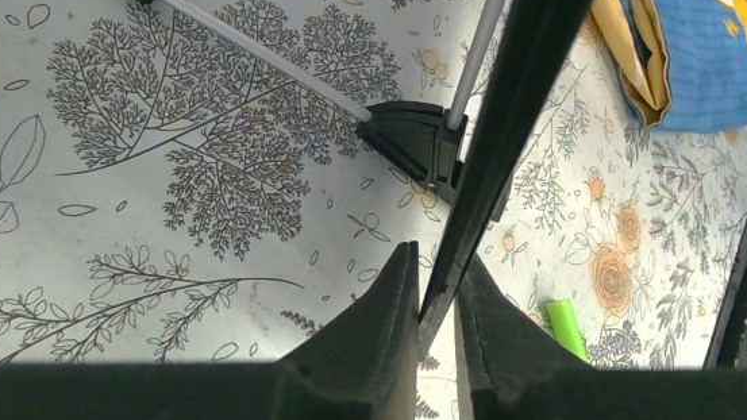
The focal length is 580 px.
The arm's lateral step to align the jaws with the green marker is 5.8 centimetres right.
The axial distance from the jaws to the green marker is 5.3 centimetres.
